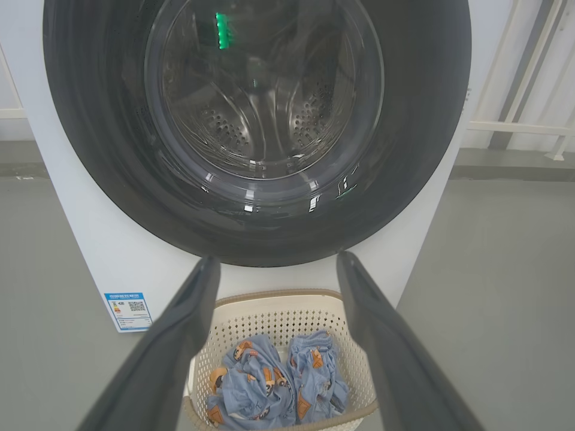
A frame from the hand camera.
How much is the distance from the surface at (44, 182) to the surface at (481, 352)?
Somewhere around 1460 millimetres.

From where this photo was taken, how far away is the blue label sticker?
I'd estimate 547 millimetres.

